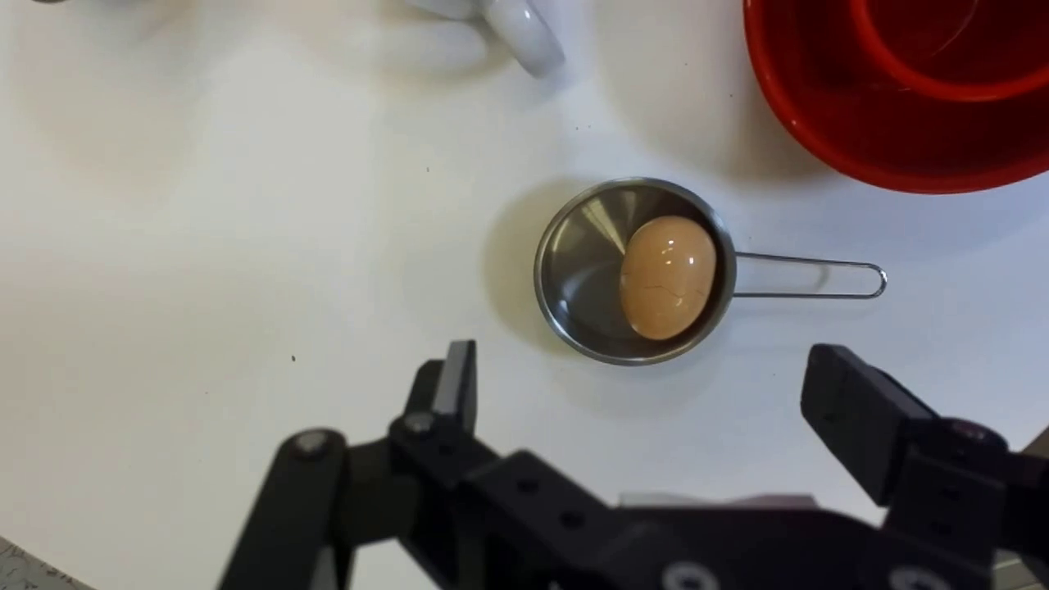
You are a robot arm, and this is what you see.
- How much distance separates the camera from the brown egg?
- 279 millimetres.
- I'm curious how wide the brown egg is.
- 43 millimetres.
